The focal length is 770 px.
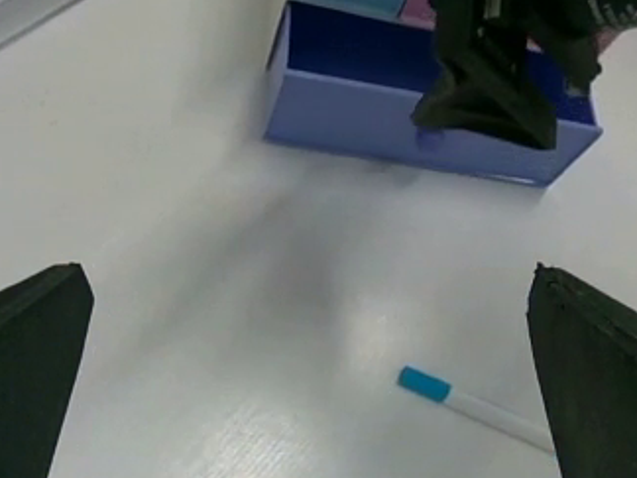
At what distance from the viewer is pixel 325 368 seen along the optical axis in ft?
1.554

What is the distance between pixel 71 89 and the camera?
0.518m

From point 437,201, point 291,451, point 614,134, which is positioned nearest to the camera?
point 291,451

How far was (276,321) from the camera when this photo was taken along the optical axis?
47.9 centimetres

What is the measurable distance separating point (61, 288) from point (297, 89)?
1.200 feet

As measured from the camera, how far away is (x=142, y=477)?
1.378ft

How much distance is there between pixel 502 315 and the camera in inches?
20.57

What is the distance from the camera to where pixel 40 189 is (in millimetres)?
479

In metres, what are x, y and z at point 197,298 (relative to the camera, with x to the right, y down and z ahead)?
(-0.073, 0.035, 0.473)

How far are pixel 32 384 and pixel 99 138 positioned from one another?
1.321 feet

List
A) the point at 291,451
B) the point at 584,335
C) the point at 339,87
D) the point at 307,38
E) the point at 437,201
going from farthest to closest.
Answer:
1. the point at 307,38
2. the point at 437,201
3. the point at 339,87
4. the point at 291,451
5. the point at 584,335

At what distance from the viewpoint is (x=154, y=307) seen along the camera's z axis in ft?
1.521

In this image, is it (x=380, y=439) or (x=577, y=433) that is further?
(x=380, y=439)

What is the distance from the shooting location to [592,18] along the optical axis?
301 mm

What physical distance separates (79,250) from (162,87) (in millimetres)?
137

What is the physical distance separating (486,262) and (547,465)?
0.454 ft

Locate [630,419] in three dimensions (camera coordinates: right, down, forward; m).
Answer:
(0.040, 0.023, 0.100)

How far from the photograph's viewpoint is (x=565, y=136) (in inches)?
20.70

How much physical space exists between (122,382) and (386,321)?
6.55 inches

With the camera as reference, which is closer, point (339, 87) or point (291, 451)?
point (291, 451)

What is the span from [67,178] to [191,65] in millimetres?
127

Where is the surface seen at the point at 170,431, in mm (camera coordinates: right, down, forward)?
(-82, 106, 434)
